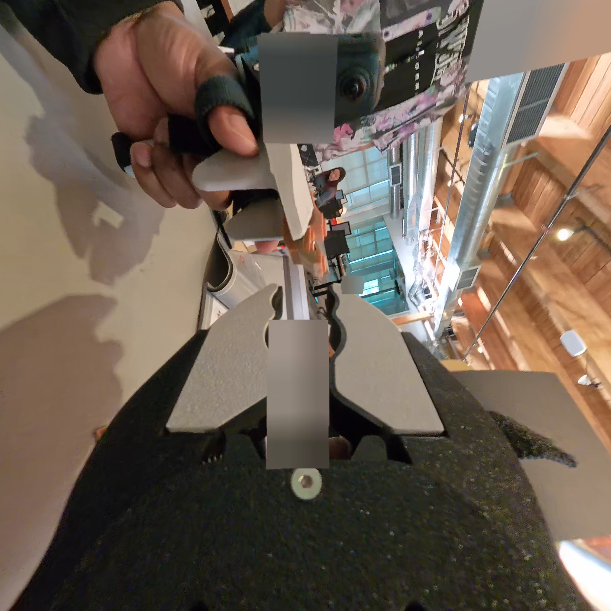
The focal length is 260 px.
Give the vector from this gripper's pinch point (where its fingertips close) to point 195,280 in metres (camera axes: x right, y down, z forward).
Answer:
(-0.119, -0.017, 0.134)

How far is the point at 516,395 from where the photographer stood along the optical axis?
557 mm

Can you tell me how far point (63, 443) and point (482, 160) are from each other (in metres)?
3.77

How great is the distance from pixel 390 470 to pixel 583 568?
385.6cm

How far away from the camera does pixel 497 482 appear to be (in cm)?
5.4

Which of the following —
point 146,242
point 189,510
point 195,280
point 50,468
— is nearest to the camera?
point 189,510

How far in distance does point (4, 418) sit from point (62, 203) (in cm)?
12.8

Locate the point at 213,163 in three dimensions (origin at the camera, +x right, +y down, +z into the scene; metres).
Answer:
(-0.051, -0.078, 0.142)

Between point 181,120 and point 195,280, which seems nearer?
point 181,120

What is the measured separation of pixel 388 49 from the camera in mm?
690

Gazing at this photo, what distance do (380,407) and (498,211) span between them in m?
4.87

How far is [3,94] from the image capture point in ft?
0.49

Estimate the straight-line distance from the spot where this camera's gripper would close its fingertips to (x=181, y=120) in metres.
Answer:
0.12

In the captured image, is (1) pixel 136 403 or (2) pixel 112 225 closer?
(1) pixel 136 403

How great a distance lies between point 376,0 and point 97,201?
850 mm

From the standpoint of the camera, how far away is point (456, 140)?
4385 millimetres

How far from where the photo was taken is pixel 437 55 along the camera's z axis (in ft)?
2.42

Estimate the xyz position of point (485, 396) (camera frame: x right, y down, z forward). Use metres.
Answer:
(0.384, 0.193, 0.547)

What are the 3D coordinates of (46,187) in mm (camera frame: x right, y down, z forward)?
(-159, -73, 158)

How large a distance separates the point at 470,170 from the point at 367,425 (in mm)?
3950

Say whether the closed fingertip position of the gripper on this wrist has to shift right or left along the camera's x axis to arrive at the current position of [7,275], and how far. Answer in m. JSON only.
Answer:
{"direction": "left", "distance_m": 0.150}

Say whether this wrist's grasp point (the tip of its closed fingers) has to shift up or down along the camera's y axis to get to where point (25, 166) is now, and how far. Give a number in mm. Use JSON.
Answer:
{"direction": "up", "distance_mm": 71}

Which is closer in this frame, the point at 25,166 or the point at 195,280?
the point at 25,166

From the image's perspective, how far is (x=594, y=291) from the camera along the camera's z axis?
2865mm

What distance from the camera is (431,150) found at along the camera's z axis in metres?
4.72

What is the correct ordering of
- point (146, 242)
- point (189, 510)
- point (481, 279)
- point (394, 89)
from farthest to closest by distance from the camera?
1. point (481, 279)
2. point (394, 89)
3. point (146, 242)
4. point (189, 510)

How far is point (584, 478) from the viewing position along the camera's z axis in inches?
18.54
